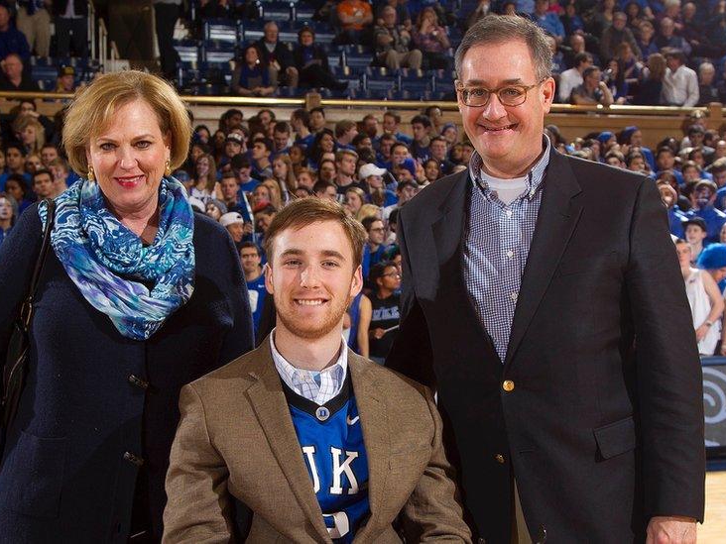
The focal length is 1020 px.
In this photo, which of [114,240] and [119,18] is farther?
[119,18]

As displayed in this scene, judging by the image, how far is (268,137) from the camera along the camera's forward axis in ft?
31.4

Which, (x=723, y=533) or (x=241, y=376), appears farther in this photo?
(x=723, y=533)

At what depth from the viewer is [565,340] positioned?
2139mm

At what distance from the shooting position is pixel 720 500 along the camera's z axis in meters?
5.48

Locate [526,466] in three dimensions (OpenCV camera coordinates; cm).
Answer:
(35, 42, 219)

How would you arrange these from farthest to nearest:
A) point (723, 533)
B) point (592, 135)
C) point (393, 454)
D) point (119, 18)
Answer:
point (119, 18)
point (592, 135)
point (723, 533)
point (393, 454)

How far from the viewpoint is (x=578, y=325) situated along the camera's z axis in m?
2.14

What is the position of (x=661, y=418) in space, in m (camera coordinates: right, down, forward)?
(0.61, 0.30, 2.12)

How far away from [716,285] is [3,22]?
7.60 metres

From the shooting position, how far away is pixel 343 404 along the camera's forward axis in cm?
216

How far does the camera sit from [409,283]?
2.38m

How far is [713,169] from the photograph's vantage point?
1062 centimetres

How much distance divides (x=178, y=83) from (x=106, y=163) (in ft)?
32.0

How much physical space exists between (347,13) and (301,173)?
16.1 feet

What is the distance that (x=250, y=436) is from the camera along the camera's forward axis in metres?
2.07

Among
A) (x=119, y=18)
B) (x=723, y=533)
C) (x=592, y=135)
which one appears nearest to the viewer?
(x=723, y=533)

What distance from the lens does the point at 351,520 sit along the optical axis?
210 cm

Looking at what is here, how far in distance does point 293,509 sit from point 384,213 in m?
6.77

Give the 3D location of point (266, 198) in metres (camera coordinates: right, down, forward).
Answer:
(-0.78, -0.59, 8.22)

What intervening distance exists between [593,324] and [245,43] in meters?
10.5

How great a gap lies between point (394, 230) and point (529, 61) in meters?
6.14
